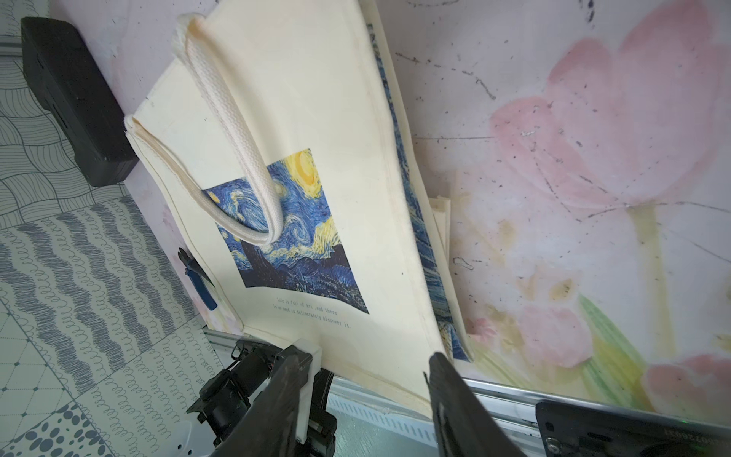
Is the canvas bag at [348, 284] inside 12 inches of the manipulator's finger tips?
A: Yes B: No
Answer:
A
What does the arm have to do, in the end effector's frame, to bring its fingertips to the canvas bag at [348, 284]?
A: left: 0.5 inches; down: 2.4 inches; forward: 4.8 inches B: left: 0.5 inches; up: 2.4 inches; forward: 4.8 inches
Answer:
A
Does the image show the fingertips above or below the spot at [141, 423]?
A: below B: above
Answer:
B
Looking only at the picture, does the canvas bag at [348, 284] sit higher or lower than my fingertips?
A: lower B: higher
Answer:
B
